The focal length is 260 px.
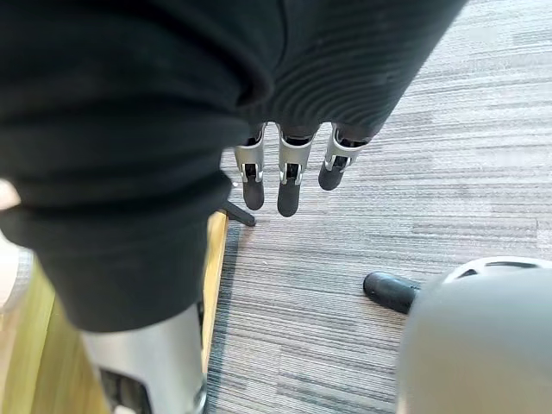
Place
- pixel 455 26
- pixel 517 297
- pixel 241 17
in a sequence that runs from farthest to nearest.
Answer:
pixel 455 26
pixel 517 297
pixel 241 17

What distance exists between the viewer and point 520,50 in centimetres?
51.2

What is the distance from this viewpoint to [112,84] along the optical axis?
0.037 meters

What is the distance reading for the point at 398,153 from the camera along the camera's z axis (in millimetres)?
559

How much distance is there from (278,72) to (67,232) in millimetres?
53

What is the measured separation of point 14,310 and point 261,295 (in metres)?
0.458

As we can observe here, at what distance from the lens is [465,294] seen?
0.440ft

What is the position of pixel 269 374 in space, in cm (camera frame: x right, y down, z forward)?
(0.0, 34.2, 56.5)

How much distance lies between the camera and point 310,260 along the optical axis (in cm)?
58.3

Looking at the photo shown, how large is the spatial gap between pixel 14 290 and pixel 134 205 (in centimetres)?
24.8

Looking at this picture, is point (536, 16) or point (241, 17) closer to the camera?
point (241, 17)

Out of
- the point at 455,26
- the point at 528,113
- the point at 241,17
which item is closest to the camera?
the point at 241,17

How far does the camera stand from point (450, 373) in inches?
5.50

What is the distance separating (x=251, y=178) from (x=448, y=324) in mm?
133

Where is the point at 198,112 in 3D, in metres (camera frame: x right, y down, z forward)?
(-0.013, -0.019, 0.046)

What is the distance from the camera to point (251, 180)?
0.148 m

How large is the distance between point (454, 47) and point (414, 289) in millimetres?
533

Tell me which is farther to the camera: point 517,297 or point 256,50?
point 517,297

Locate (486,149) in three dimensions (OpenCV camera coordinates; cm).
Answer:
(42.3, -13.4, 50.1)

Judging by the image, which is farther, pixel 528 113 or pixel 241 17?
pixel 528 113

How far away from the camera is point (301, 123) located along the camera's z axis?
0.284ft

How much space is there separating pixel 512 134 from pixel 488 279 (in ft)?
1.778

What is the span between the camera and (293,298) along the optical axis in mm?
579
